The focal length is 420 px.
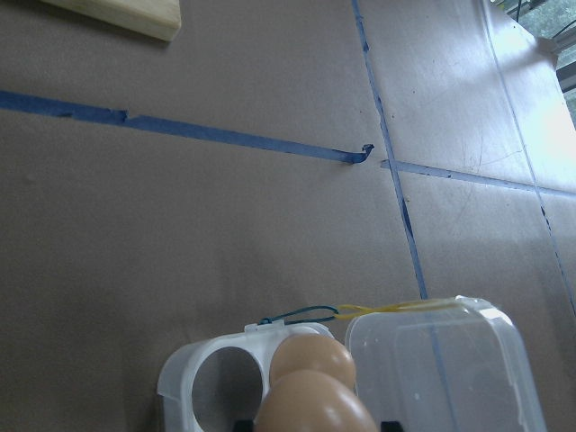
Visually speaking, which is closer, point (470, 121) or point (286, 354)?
point (286, 354)

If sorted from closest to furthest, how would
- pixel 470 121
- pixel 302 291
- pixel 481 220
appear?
pixel 302 291 < pixel 481 220 < pixel 470 121

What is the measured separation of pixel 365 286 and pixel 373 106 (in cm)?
19.2

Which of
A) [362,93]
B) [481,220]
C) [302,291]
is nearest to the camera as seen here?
[302,291]

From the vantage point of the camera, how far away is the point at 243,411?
0.211m

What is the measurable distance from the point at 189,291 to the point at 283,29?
24.8 cm

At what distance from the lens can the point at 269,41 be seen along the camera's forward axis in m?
0.350

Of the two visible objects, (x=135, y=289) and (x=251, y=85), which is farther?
(x=251, y=85)

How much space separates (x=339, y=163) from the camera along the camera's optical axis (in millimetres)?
366

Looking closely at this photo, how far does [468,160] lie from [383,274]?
0.881ft

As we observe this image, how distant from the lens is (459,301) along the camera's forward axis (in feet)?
0.631

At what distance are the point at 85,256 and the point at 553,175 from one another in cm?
82.8

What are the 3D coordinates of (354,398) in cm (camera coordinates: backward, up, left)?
(-15.9, -6.8, -2.5)

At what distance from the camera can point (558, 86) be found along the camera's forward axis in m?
1.016

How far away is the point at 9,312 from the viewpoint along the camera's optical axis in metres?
0.182

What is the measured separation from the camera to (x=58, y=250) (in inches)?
7.96

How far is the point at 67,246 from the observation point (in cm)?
20.5

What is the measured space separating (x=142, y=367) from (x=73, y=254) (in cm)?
6.7

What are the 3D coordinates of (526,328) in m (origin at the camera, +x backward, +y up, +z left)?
(-0.522, -0.137, -0.298)

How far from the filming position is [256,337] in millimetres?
222

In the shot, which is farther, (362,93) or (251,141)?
(362,93)

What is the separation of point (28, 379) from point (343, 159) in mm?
278

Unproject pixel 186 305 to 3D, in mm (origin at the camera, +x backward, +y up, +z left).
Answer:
(-237, -49, 58)
